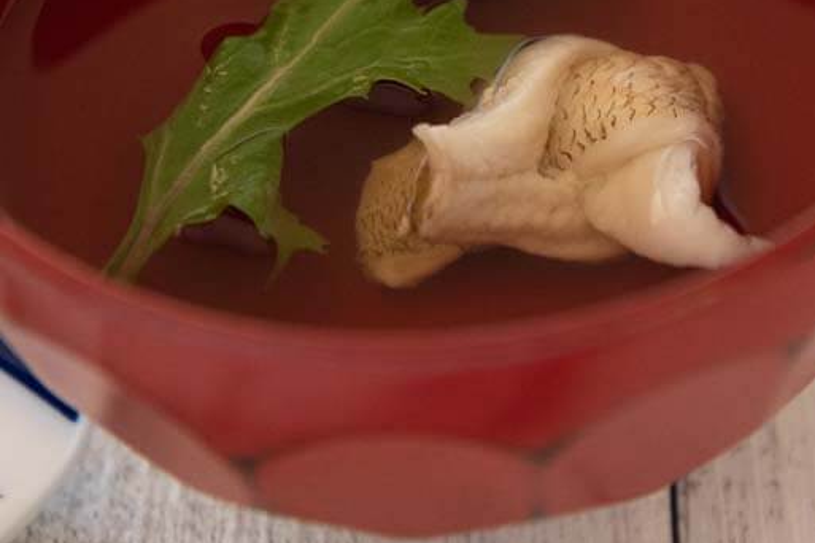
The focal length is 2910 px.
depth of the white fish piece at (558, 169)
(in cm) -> 32.1
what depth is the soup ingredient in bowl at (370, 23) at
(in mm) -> 333
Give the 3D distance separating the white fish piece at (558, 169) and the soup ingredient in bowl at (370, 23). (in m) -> 0.029
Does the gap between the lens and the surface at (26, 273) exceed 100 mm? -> yep
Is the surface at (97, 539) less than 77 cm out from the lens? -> yep
